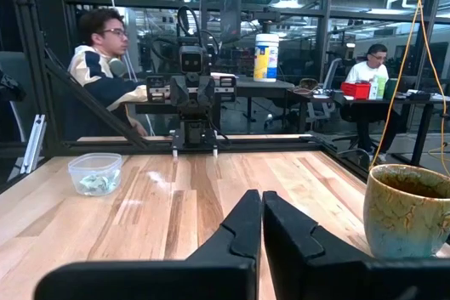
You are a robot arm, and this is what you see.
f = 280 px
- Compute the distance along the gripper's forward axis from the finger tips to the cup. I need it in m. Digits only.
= 0.167
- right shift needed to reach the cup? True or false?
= true
